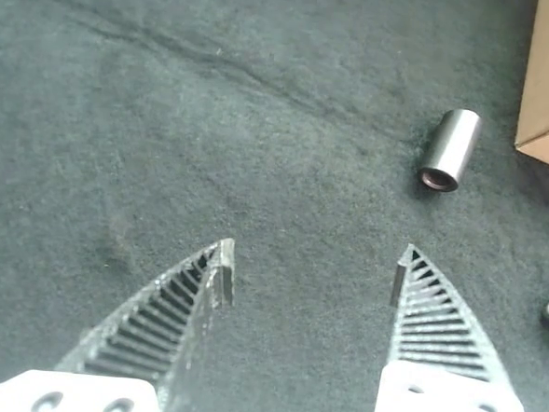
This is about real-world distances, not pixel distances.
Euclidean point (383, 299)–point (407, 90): 10.3 centimetres
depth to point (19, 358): 14.1 centimetres
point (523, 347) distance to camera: 18.6 centimetres
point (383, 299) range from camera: 17.3 centimetres
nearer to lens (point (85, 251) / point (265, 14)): point (85, 251)
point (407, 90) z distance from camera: 20.8 centimetres
